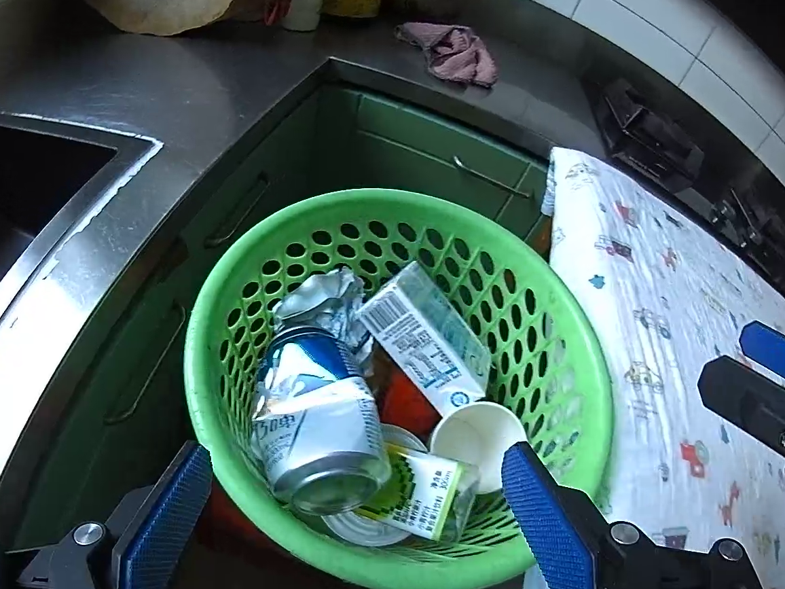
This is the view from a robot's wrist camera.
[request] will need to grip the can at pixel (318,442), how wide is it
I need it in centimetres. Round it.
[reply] Approximately 7 cm.
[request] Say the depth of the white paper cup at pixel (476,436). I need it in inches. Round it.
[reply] Looks like 12 in.
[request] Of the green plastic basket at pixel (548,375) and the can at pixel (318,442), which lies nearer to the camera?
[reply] The can is the nearer one.
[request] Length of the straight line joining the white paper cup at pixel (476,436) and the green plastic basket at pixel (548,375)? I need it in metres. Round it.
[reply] That's roughly 0.07 m.
